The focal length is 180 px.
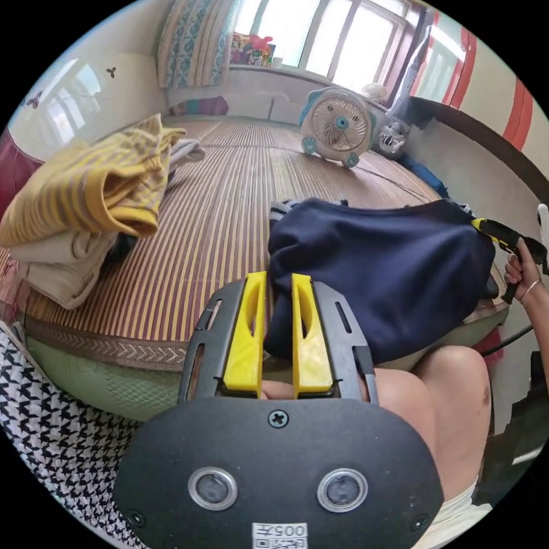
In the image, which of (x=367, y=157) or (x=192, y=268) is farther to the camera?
(x=367, y=157)

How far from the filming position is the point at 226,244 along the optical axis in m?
0.273

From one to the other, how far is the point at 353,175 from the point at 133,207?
0.728m

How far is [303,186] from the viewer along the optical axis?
17.01 inches

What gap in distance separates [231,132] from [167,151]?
745 millimetres

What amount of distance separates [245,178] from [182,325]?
0.368m

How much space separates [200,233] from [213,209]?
6.6 cm

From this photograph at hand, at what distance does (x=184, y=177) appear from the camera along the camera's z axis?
38.8cm

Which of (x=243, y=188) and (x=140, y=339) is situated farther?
(x=243, y=188)

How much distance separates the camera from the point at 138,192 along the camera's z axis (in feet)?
0.674

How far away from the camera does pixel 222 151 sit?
1.764 feet

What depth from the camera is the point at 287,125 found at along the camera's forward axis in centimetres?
116.4

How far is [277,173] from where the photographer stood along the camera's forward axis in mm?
452

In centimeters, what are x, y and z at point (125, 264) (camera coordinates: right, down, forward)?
(-24.5, -2.0, 23.0)

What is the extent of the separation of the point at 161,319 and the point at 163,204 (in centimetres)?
25.5

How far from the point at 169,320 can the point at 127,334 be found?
0.206 ft

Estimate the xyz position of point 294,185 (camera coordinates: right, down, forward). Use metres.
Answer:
(0.050, -0.231, 0.425)

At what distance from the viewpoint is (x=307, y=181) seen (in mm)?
464

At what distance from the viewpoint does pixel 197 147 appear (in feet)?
1.167

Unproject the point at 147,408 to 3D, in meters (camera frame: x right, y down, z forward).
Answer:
(-0.170, 0.170, 0.152)

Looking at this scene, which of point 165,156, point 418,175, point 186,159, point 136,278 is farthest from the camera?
point 418,175

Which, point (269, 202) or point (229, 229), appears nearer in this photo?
point (229, 229)

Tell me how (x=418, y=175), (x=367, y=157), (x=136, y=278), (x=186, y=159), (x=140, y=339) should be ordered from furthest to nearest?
(x=418, y=175), (x=367, y=157), (x=186, y=159), (x=136, y=278), (x=140, y=339)
